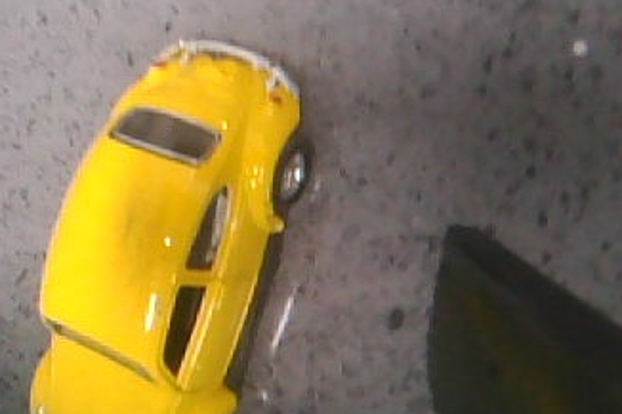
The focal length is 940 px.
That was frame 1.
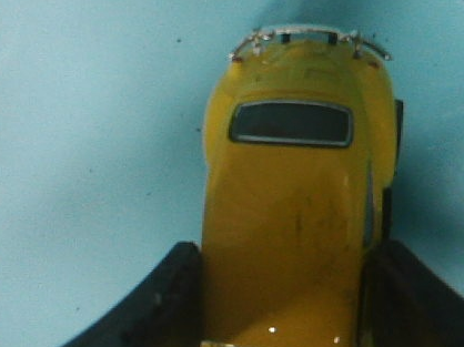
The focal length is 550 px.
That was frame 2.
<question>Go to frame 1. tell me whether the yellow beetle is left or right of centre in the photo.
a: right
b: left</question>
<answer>b</answer>
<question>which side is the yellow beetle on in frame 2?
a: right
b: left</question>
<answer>a</answer>
